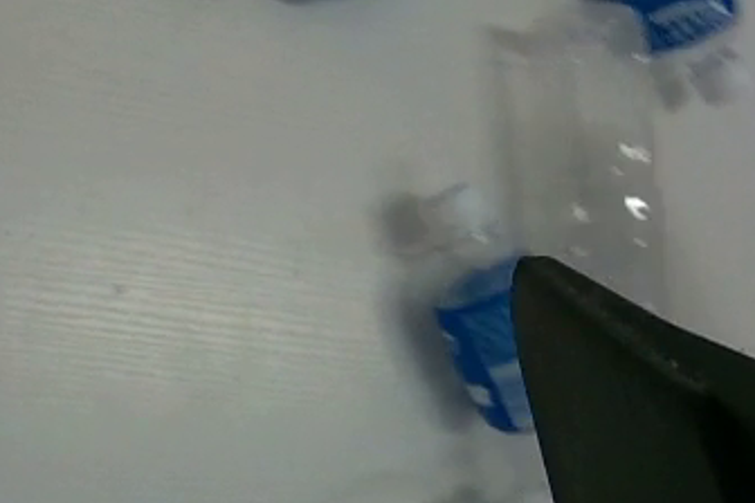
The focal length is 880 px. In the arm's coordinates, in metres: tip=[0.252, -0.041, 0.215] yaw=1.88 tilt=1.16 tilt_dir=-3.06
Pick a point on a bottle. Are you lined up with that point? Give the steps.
Bottle: at (466, 266)
Spot straight below the gripper: (6, 329)
Error right in the picture ≈ 0.228 m
Error up in the picture ≈ 0.036 m
Picture right, in the arm's axes = (cos(yaw), sin(yaw)) = (cos(1.88), sin(1.88)) = (-0.304, 0.953)
Picture up, in the arm's axes = (-sin(yaw), cos(yaw)) = (-0.953, -0.304)
Move = error right × picture right + error up × picture up = 0.228 × (-0.304, 0.953) + 0.036 × (-0.953, -0.304) = (-0.104, 0.206) m
New position = tip + move = (0.252, -0.041) + (-0.104, 0.206) = (0.148, 0.165) m
Length of the move = √((-0.104)² + 0.206²) = 0.231 m
Lined up (within 0.02 m)? 0.231 ≥ 0.02, so no
